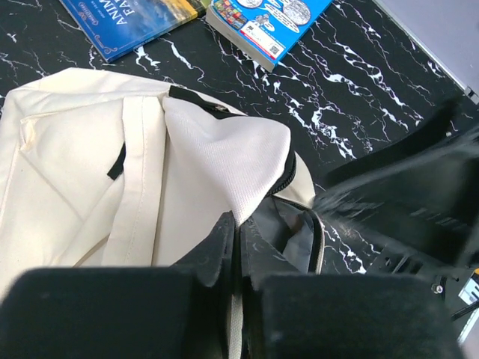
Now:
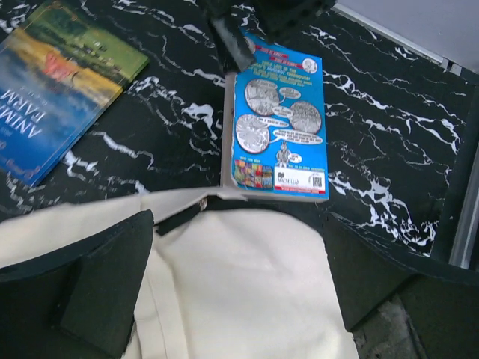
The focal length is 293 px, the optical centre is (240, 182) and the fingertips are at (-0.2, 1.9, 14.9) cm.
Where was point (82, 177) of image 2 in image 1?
[145, 69]
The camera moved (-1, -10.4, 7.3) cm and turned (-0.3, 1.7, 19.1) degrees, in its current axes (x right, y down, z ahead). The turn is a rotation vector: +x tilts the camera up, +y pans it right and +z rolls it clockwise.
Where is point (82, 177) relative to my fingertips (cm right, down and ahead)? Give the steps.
In image 1: (145, 69)
Lens distortion: small
With the camera's turn undone = (145, 69) rotated by (0.3, -1.7, -19.1) degrees = (103, 105)
Shift in y = 105 - 177 = -72 px
Pixels from centre = 105 - 182 = -77 px
Depth = (focal length × move down - pixels from centre × move ahead) / shift = (293 × (-10.4) - (-77) × 7.3) / (-72) = (-3047.2 - (-562.1)) / (-72) = -2485.1 / (-72) = 34.5 cm
Right of the camera ≈ -18.8 cm
Down from the camera ≈ -0.5 cm
Offset = (right, down, depth) - fingertips = (-18.8, -0.5, 34.5) - (-0.2, 1.9, 14.9) = (-18.6, -2.4, 19.6) cm
Is that point where the fingertips would close? no
